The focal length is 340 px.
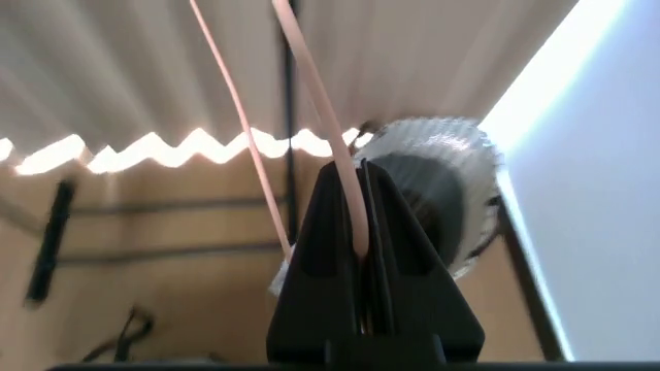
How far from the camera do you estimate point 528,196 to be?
100.2cm

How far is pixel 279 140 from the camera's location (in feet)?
3.935

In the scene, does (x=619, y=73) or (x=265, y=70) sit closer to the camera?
(x=619, y=73)

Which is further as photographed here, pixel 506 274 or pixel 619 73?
pixel 506 274

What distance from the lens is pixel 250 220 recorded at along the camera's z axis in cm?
108.1

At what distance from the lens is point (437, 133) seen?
856mm

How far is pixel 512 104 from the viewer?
3.297 ft

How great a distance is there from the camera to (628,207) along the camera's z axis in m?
0.745

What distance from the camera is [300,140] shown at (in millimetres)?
1206

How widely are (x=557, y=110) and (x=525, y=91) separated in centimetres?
11.7

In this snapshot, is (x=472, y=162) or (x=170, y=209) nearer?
(x=472, y=162)

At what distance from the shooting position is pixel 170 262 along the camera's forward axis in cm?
100.9

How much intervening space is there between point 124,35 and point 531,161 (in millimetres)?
1115

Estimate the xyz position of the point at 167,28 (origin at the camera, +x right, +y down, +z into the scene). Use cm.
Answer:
(-37.7, -37.7, 78.8)

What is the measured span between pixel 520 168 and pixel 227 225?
3.032 feet

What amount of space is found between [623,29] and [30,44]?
1.268m

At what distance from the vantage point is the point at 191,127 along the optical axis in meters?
1.118

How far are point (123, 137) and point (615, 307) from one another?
4.774 feet

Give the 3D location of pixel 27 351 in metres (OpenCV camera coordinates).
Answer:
(-0.816, 0.448, 0.909)

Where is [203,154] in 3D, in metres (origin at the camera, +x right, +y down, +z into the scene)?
(-0.425, -0.115, 1.158)

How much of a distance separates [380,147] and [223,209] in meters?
0.553
